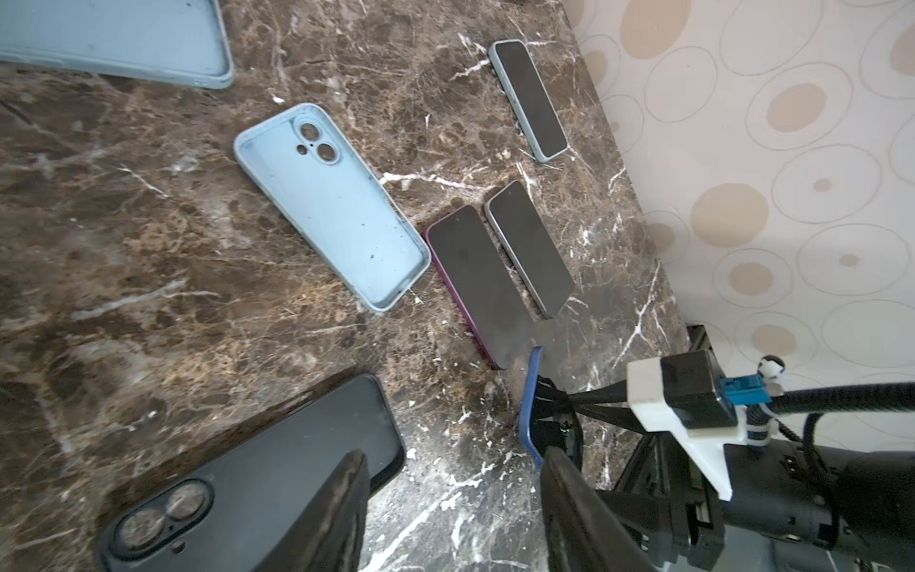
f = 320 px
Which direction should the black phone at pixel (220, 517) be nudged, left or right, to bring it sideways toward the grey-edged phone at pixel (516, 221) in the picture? Right.
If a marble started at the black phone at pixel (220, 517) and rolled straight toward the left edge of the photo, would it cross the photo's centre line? No.
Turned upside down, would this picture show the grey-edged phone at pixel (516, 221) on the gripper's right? No.
